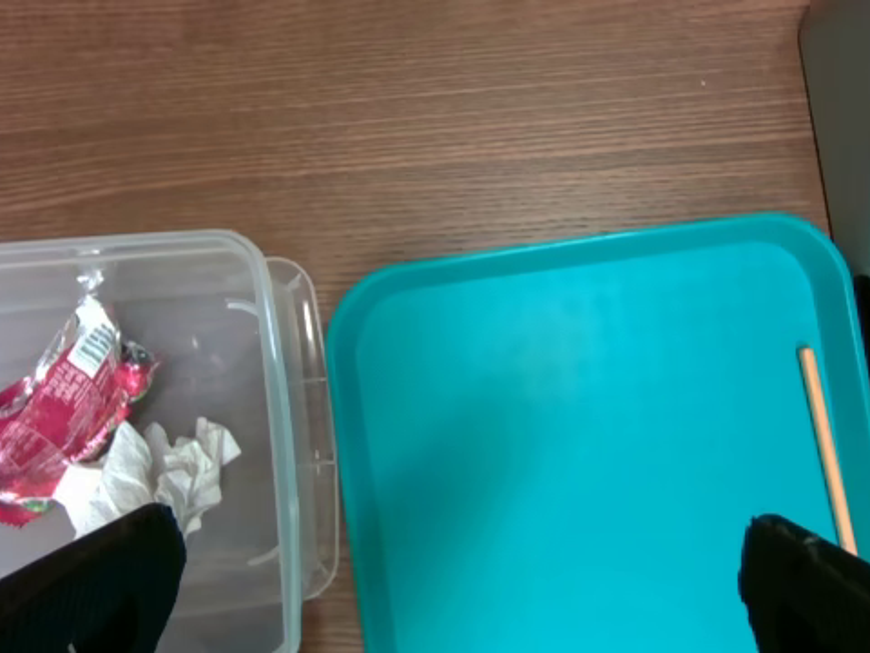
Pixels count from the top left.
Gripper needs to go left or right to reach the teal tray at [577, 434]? Right
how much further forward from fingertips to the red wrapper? 178 mm
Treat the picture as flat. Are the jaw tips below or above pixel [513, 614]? Above
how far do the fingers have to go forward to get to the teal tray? 208 mm
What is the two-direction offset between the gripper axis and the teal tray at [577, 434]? Right by 66 mm, down by 133 mm
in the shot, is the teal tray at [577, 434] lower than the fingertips No
